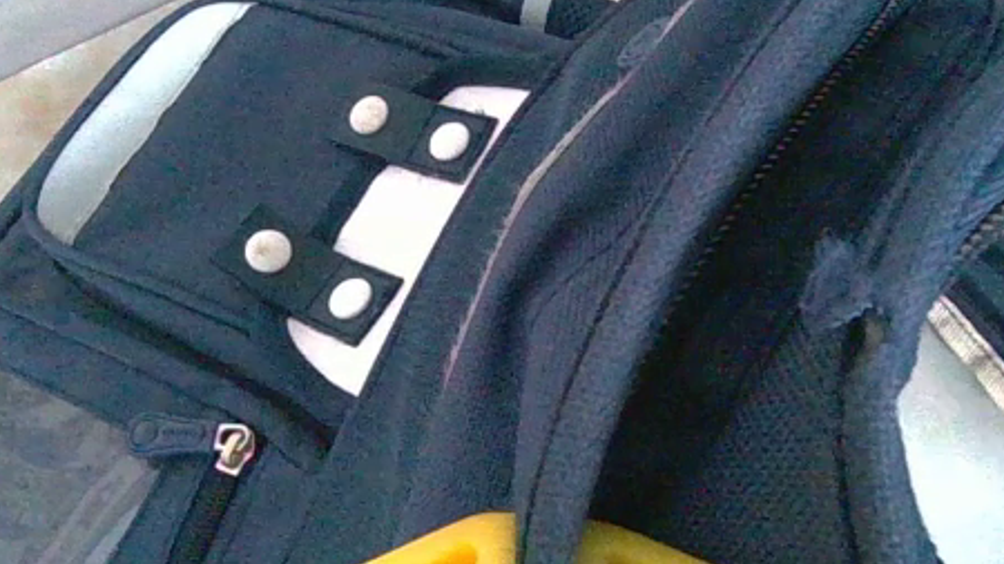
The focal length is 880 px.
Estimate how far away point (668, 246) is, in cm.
8.4
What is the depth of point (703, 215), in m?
0.086
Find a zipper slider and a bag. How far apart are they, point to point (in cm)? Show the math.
Zipper slider: pixel (157, 433), depth ≈ 26.2 cm
Bag: pixel (404, 248), depth ≈ 28.5 cm
Difference in the image plane ≈ 9.0 cm
Depth difference = 28.5 - 26.2 = 2.3 cm
Straight-line distance = √(difference in the image plane² + depth difference²) = √(9.0² + 2.3²) = 9.3 cm
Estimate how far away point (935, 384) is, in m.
0.282
